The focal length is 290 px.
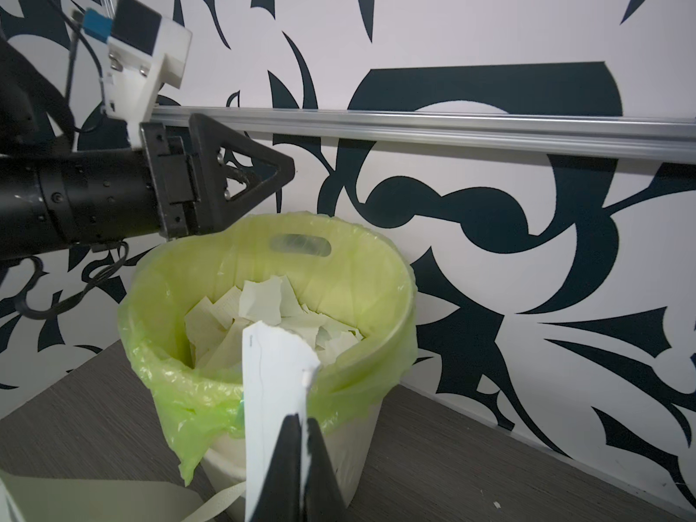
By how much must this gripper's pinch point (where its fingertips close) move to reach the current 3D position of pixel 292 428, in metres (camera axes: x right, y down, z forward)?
(-0.004, -0.007, -0.013)

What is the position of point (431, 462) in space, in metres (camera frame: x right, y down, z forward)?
(0.116, 0.271, 0.437)

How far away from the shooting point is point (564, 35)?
0.304 m

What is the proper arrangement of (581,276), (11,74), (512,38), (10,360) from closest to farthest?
(11,74), (512,38), (581,276), (10,360)

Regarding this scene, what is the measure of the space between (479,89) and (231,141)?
0.294 metres

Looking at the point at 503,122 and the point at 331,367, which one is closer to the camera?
the point at 331,367

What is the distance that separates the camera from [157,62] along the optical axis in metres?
0.171

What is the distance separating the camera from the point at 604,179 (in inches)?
13.36

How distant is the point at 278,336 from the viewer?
94mm

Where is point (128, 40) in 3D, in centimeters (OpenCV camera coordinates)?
(-13.3, -12.5, 16.1)

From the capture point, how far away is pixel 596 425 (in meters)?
0.451

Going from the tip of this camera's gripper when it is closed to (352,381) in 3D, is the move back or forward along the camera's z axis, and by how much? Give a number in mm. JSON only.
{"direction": "forward", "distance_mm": 94}

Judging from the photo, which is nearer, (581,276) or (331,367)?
(331,367)

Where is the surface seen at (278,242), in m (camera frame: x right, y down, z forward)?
(-0.100, -0.024, 0.400)

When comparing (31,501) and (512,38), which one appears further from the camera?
(512,38)

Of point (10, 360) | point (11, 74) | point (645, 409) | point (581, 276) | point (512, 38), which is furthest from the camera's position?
point (10, 360)

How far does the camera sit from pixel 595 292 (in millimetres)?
388

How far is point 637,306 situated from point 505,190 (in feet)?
0.609

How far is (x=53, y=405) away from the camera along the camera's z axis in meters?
0.443

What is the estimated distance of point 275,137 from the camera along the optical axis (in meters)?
0.481

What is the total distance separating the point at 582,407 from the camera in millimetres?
450

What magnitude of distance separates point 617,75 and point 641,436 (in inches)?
16.25

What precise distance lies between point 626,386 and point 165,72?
1.917ft

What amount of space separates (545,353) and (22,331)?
0.868 m

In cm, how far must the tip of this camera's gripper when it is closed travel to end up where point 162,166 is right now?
15.8

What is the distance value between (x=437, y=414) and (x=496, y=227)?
0.297 meters

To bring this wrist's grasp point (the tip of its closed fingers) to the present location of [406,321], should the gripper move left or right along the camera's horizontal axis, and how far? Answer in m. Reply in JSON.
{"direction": "right", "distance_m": 0.056}
